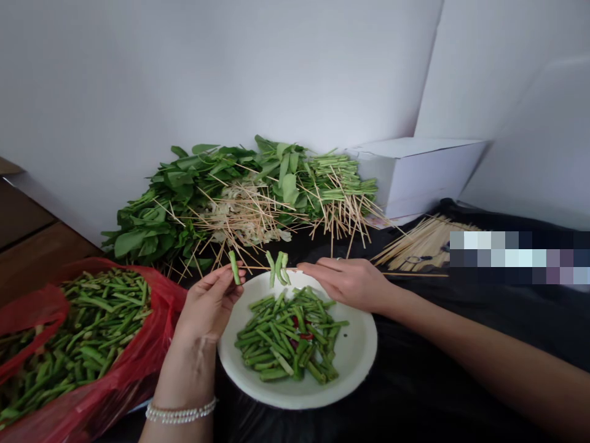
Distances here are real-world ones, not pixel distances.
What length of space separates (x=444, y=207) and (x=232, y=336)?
1.997ft

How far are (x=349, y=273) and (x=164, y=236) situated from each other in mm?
442

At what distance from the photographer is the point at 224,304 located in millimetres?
267

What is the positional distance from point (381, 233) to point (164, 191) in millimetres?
581

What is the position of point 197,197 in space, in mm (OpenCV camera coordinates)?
(-272, -88, 501)

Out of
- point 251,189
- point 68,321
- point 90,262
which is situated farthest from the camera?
point 251,189

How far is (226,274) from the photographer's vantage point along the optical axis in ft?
0.88

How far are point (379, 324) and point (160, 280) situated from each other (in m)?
0.36

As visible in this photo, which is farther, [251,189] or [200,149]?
[251,189]

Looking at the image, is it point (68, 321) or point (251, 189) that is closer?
point (68, 321)

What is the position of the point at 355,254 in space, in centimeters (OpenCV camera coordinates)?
(13.0, 9.8, 44.9)

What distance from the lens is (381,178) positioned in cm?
52.4

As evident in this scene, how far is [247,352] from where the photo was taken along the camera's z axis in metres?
0.26

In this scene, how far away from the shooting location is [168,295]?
279 mm

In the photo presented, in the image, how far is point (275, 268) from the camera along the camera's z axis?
281mm

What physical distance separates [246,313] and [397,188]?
1.608 ft

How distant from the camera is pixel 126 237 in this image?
1.275ft

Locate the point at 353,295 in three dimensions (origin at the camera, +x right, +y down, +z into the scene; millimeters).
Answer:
(68, 117, 242)

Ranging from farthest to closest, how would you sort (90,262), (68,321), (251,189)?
1. (251,189)
2. (90,262)
3. (68,321)

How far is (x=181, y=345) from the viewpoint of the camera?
7.58 inches

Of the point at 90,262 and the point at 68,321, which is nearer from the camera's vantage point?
the point at 68,321

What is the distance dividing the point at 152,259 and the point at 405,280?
534 millimetres

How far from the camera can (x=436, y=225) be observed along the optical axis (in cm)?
51.8
